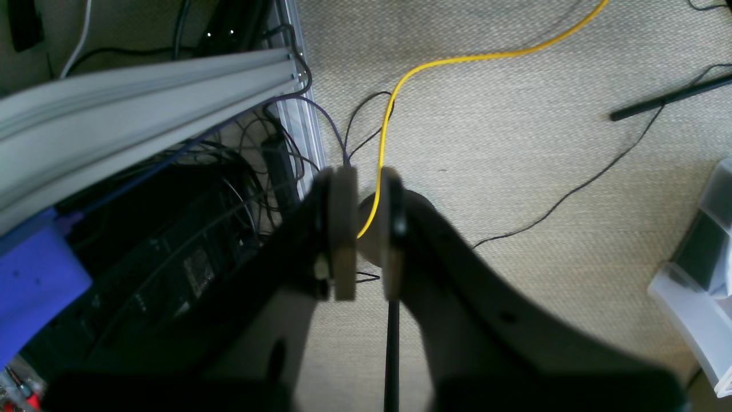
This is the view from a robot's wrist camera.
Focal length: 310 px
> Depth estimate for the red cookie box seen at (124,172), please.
I don't see any red cookie box in this image.
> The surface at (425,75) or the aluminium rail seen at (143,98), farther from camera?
The surface at (425,75)
